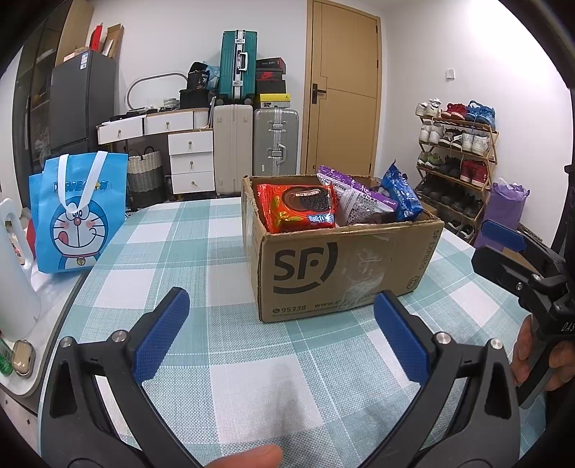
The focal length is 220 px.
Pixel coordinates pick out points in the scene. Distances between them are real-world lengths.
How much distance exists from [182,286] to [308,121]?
2313 millimetres

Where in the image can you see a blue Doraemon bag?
(77, 212)

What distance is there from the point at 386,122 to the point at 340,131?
2.167 feet

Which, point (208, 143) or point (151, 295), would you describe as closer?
point (151, 295)

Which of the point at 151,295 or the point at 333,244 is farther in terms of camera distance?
the point at 151,295

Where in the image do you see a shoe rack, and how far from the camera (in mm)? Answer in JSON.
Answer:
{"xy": [456, 162], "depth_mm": 1278}

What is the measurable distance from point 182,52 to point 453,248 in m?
2.408

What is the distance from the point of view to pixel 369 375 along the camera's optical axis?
0.489 ft

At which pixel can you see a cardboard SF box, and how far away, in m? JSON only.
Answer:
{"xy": [334, 266], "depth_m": 0.183}

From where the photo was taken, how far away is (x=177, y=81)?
1.567 m

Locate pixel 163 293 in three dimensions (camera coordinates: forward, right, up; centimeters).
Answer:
(22.7, -13.9, -8.0)

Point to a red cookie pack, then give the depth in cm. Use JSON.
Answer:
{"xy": [300, 209], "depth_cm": 18.5}

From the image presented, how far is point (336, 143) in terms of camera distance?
7.782ft

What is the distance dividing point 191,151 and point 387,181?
64.09 inches

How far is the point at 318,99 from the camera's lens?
6.861 ft

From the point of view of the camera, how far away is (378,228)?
17.4cm

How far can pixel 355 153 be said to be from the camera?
2502mm

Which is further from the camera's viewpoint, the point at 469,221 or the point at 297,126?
the point at 297,126

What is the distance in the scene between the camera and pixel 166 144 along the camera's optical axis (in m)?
1.713

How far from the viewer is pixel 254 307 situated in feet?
0.737

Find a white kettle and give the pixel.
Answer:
[14,277]

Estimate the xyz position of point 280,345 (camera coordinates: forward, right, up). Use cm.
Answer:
(18.3, -0.1, -11.0)

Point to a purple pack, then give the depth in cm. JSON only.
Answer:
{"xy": [356, 196], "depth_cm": 20.6}
